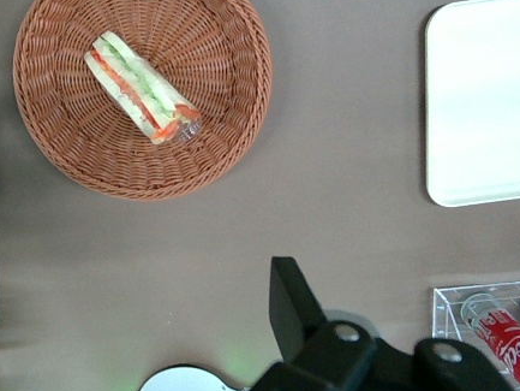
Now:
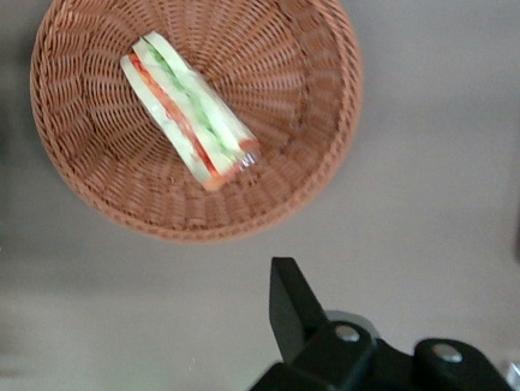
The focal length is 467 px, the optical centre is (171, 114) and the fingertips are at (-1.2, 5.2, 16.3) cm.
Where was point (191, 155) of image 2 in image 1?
[140, 117]
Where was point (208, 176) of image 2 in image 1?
[154, 131]
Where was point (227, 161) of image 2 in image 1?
[167, 119]
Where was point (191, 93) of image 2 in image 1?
[138, 72]
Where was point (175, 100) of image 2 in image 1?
[127, 79]
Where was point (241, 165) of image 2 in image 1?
[181, 123]
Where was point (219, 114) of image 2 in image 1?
[159, 86]
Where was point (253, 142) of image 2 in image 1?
[194, 111]
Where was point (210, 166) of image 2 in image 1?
[155, 124]
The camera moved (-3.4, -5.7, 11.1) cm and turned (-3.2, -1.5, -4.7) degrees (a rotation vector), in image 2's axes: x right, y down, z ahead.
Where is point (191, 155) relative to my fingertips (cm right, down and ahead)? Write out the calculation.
In image 1: (140, 117)
Lens distortion: small
Without the rotation = (140, 117) rotated by (3.2, 1.5, 4.7) degrees = (153, 89)
Parallax in y = 89 − 155 = -66 px
Pixels from centre = 89 − 114 = -25 px
Depth = (focal length × move down − pixels from centre × move ahead) ÷ parallax = (467 × (-5.7) − (-25) × 11.1) ÷ (-66) = (-2661.9 − (-277.5)) ÷ (-66) = -2384.4 ÷ (-66) = 36.1 cm
Right of the camera = (x − centre x) × depth ÷ focal length = (191 − 171) × 36.1 ÷ 467 = 1.5 cm
Down from the camera = (y − centre y) × depth ÷ focal length = (155 − 114) × 36.1 ÷ 467 = 3.2 cm
From the fingertips = (right, down, depth) − fingertips = (1.5, 3.2, 36.1) − (-1.2, 5.2, 16.3) = (2.7, -2.0, 19.8) cm
Would the fingertips close on that exact spot? no
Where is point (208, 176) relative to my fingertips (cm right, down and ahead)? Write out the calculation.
In image 1: (154, 131)
Lens distortion: small
Without the rotation = (154, 131) rotated by (3.2, 1.5, 4.7) degrees = (166, 104)
Parallax in y = 104 − 176 = -72 px
Pixels from centre = 104 − 114 = -10 px
Depth = (focal length × move down − pixels from centre × move ahead) ÷ parallax = (467 × (-5.7) − (-10) × 11.1) ÷ (-72) = (-2661.9 − (-111)) ÷ (-72) = -2550.9 ÷ (-72) = 35.4 cm
Right of the camera = (x − centre x) × depth ÷ focal length = (208 − 171) × 35.4 ÷ 467 = 2.8 cm
Down from the camera = (y − centre y) × depth ÷ focal length = (176 − 114) × 35.4 ÷ 467 = 4.7 cm
From the fingertips = (right, down, depth) − fingertips = (2.8, 4.7, 35.4) − (-1.2, 5.2, 16.3) = (4.0, -0.5, 19.1) cm
Would the fingertips close on that exact spot? no
